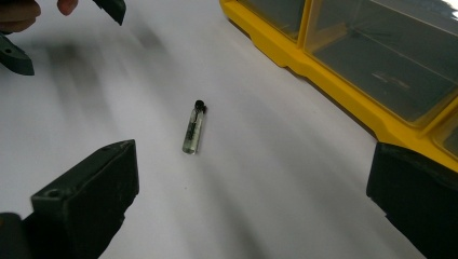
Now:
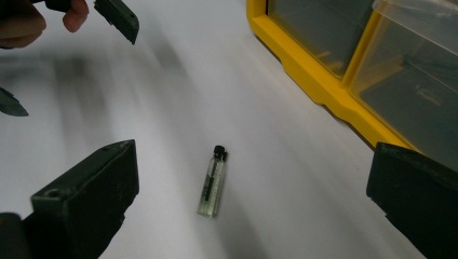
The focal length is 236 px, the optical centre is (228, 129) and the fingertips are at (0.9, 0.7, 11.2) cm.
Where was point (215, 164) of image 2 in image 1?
[196, 114]
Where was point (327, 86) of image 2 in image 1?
[286, 49]
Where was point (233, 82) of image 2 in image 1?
[211, 56]
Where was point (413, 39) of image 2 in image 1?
[349, 6]
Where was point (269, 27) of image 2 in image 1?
[239, 9]
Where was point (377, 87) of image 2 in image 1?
[328, 47]
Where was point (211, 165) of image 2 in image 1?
[193, 115]
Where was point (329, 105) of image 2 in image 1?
[290, 65]
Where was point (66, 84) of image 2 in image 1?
[60, 65]
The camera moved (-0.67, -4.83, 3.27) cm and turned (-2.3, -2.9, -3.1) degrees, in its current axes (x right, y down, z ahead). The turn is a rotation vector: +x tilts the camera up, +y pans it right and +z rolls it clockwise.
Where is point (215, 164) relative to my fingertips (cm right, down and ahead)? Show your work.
Match in image 1: (196, 114)
Lens distortion: small
Corrected for the turn = (196, 114) rotated by (2.3, 2.9, 3.1) degrees = (209, 103)
Shift in y = 103 - 164 = -61 px
Pixels from centre = 103 - 129 = -26 px
Depth = (focal length * move down - pixels from centre * move ahead) / shift = (236 * (-4.83) - (-26) * 3.27) / (-61) = (-1139.88 - (-85.02)) / (-61) = -1054.86 / (-61) = 17.3 cm
Right of the camera = (x - centre x) * depth / focal length = (215 - 228) * 17.3 / 236 = -1.0 cm
Down from the camera = (y - centre y) * depth / focal length = (164 - 129) * 17.3 / 236 = 2.6 cm
From the fingertips = (right, down, depth) - fingertips = (-1.0, 2.6, 17.3) - (0.9, 0.7, 11.2) = (-1.9, 1.9, 6.1) cm
Would closing now pinch that exact spot? no
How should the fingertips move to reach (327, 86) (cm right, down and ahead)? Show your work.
Match in image 1: (286, 49)
Lens distortion: small
Corrected for the turn = (286, 49) rotated by (2.3, 2.9, 3.1) degrees = (304, 41)
Shift in y = 41 - 86 = -45 px
Pixels from centre = 41 - 129 = -88 px
Depth = (focal length * move down - pixels from centre * move ahead) / shift = (236 * (-4.83) - (-88) * 3.27) / (-45) = (-1139.88 - (-287.76)) / (-45) = -852.12 / (-45) = 18.9 cm
Right of the camera = (x - centre x) * depth / focal length = (327 - 228) * 18.9 / 236 = 7.9 cm
Down from the camera = (y - centre y) * depth / focal length = (86 - 129) * 18.9 / 236 = -3.4 cm
From the fingertips = (right, down, depth) - fingertips = (7.9, -3.4, 18.9) - (0.9, 0.7, 11.2) = (7.0, -4.1, 7.7) cm
Would closing now pinch that exact spot? no
